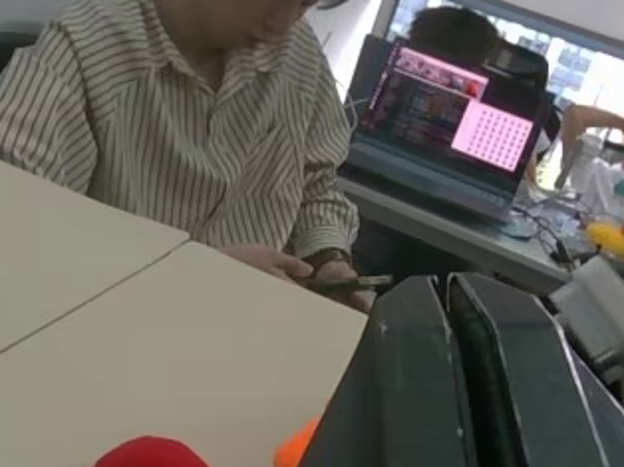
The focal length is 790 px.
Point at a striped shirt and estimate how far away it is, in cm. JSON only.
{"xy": [100, 110], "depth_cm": 93.9}
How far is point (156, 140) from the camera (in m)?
0.959
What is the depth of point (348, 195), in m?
1.306
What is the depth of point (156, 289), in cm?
62.7
